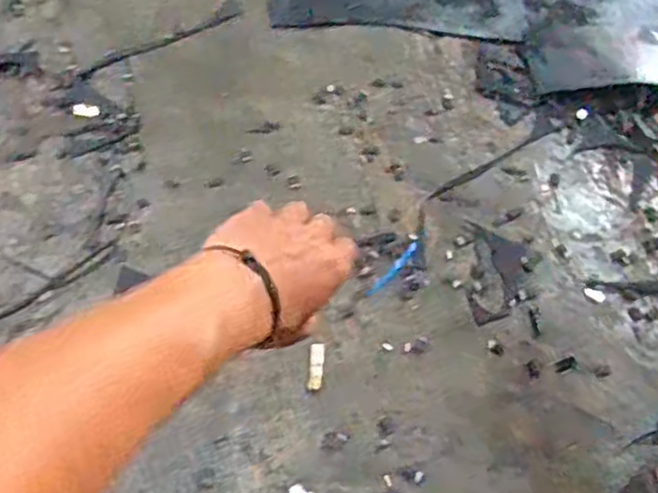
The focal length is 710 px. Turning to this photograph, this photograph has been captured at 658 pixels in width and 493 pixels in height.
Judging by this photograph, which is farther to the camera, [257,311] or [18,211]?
[18,211]

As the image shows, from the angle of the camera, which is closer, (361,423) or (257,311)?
(257,311)

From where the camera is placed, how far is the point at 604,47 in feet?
2.625

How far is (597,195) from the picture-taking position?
0.729m

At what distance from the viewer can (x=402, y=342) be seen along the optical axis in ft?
2.121

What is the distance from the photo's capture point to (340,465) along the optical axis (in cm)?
60.3

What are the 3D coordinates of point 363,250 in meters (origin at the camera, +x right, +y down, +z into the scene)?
(0.035, 0.003, 0.693)

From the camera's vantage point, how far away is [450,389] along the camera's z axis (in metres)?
0.626

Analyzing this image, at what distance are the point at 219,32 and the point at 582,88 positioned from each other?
0.416 meters

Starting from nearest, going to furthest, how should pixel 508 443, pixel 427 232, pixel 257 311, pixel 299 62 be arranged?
pixel 257 311, pixel 508 443, pixel 427 232, pixel 299 62

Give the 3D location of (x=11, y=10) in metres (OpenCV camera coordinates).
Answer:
(-0.377, -0.282, 0.850)

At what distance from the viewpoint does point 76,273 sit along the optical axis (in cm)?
69.5

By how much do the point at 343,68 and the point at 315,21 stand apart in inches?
3.02

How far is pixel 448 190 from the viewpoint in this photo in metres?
0.719

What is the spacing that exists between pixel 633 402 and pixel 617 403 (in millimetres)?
14

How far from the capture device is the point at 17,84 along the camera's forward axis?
31.72 inches

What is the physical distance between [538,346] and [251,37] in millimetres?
460

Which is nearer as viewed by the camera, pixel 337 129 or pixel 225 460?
pixel 225 460

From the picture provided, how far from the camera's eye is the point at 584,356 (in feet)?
2.117

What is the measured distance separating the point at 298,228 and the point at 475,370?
27.3cm

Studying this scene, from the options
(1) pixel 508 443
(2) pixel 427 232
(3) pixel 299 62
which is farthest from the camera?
(3) pixel 299 62

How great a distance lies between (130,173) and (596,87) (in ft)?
1.697

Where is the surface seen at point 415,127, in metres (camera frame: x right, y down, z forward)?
(0.094, -0.129, 0.758)
